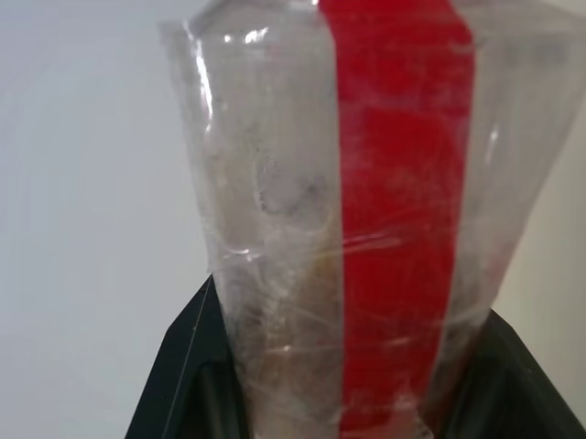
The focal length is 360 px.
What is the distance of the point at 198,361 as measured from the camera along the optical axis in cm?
6.2

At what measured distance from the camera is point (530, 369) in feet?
0.216

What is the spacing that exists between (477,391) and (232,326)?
0.049 m

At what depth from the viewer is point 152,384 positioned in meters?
0.062

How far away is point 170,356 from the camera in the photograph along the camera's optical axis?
6.5 cm

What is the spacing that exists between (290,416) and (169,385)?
0.078 ft

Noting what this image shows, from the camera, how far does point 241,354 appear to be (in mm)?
67

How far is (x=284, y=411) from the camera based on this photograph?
0.225 ft

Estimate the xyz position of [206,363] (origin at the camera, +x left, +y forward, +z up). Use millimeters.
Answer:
(15, 62, -25)

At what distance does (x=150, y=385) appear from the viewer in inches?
2.42

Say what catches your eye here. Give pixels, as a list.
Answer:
- red label strip (397,209)

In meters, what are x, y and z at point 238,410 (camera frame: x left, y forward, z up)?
(0.010, 0.067, -0.035)

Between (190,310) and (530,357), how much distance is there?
6.8 centimetres

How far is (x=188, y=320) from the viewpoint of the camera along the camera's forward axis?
0.071 meters
